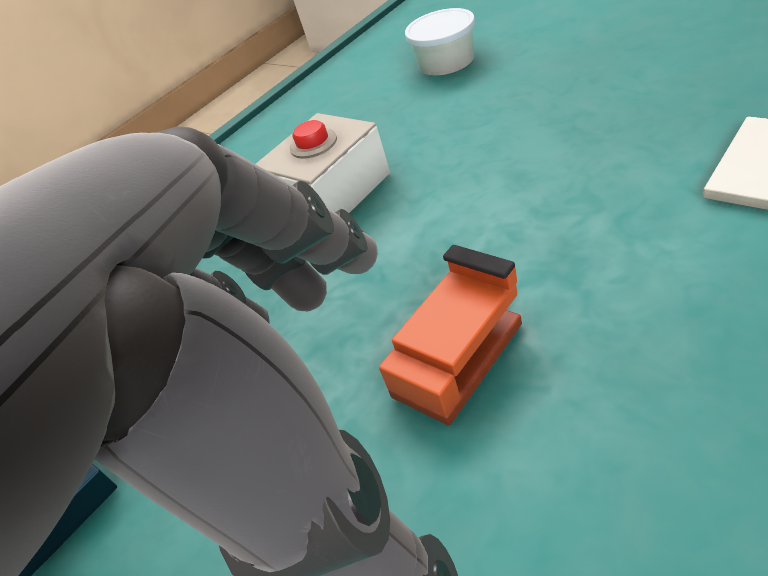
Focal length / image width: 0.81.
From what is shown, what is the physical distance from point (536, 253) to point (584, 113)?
0.232 metres

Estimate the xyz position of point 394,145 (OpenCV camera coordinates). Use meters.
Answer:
(0.013, -0.171, 0.753)

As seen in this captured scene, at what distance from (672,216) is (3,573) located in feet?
1.888

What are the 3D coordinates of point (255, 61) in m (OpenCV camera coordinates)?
(-0.646, -1.139, 3.146)

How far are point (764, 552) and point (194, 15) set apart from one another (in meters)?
3.063

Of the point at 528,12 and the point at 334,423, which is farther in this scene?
the point at 528,12

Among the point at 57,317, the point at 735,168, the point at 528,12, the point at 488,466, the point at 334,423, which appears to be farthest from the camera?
the point at 528,12

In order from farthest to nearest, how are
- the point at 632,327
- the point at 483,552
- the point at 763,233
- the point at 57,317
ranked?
1. the point at 763,233
2. the point at 632,327
3. the point at 483,552
4. the point at 57,317

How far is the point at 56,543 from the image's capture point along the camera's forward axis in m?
0.463

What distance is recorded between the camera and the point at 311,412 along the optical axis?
3.84 inches

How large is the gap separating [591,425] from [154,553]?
1.047 feet

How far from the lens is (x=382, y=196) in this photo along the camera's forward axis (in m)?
0.683

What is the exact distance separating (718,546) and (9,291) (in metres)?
0.397

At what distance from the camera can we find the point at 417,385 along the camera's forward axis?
1.444 feet

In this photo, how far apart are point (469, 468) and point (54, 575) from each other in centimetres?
30.8

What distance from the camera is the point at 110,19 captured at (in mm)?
2574

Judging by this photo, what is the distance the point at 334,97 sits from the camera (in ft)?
2.905

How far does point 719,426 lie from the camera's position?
0.405m

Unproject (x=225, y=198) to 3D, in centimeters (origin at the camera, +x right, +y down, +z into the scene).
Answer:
(-3.5, -2.0, 13.9)

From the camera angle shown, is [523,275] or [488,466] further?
[523,275]

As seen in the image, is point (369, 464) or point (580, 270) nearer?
point (369, 464)

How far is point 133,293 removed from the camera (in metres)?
0.083

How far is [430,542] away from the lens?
0.131m
